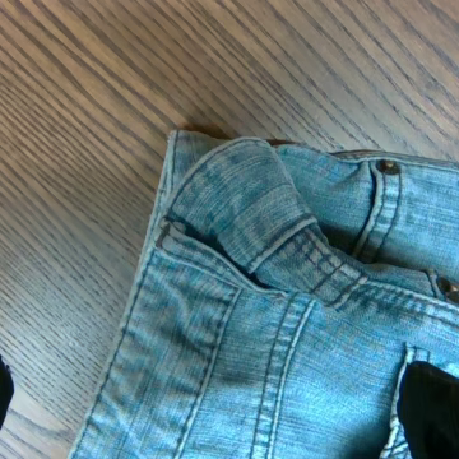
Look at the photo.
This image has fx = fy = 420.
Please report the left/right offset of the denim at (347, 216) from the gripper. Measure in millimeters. Right 62 mm
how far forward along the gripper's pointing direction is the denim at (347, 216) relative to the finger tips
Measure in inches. Roughly 3.7 in
